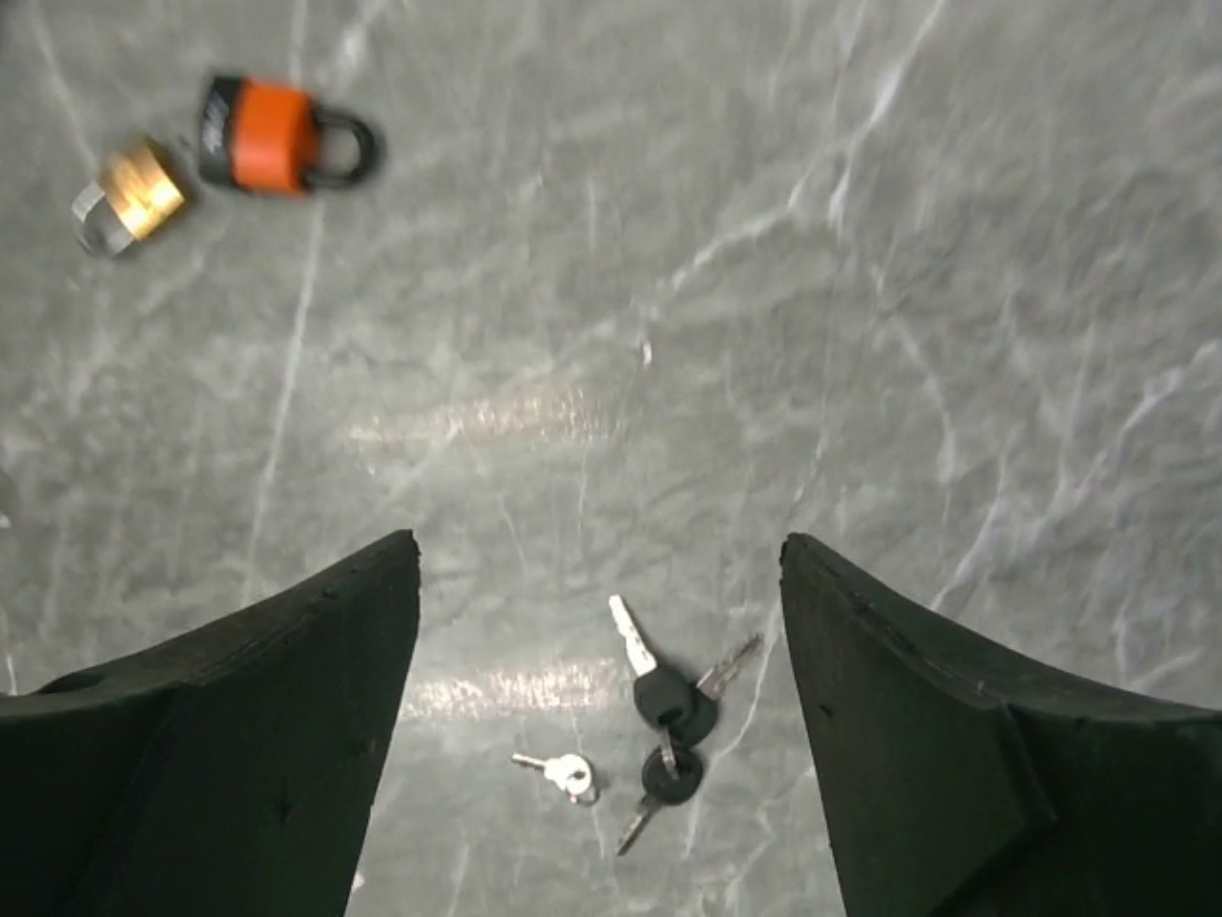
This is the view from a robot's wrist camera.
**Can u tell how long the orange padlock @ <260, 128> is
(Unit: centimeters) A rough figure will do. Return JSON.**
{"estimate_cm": 7}

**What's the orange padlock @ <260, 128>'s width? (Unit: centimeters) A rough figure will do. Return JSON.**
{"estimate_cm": 4}

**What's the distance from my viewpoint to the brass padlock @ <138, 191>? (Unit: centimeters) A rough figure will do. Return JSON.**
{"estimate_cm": 33}

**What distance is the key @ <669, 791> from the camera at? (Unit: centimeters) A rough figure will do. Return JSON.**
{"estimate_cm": 29}

